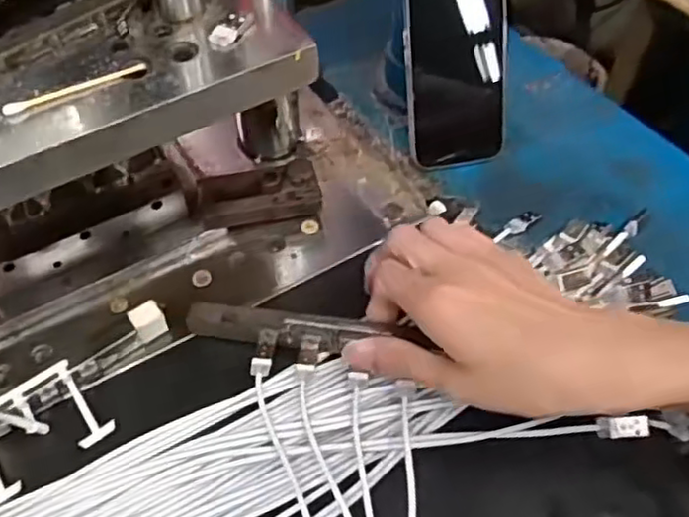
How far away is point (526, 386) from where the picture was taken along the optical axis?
1.139 ft

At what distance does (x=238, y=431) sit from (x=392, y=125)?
0.979 ft

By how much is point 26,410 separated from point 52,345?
0.06 metres

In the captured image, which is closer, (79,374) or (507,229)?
(79,374)

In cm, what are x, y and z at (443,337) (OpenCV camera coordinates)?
(5.0, 4.1, 35.5)

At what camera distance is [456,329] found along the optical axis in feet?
1.16

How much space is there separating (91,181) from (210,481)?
0.23 metres

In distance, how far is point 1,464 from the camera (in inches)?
14.93

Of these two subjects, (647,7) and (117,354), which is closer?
(117,354)

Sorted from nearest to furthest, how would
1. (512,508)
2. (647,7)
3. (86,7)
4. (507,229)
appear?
(86,7) → (512,508) → (507,229) → (647,7)

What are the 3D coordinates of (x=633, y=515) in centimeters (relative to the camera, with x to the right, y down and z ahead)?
(15.1, 13.6, 37.9)

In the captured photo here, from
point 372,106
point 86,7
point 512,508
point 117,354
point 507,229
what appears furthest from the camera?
point 372,106

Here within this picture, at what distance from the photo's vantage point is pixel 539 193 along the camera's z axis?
1.694 ft

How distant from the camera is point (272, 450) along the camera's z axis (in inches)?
14.68

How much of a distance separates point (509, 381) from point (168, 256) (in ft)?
0.83

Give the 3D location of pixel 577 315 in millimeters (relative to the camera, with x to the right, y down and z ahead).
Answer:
(117, 29, 355)

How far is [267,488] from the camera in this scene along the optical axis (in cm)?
37.1

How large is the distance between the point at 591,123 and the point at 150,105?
14.98 inches

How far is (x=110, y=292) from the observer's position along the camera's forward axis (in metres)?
0.46

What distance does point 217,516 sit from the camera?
1.210 ft

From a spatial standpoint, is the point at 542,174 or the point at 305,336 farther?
the point at 542,174

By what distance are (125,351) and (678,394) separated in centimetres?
31.5

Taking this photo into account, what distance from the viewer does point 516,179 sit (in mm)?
523
